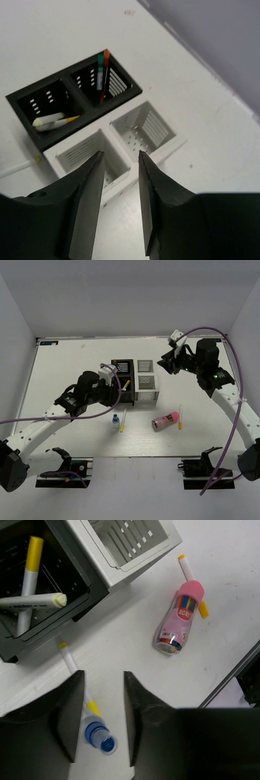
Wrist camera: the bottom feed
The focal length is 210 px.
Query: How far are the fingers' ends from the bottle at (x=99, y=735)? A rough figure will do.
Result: About 8 centimetres from the bottle at (x=99, y=735).
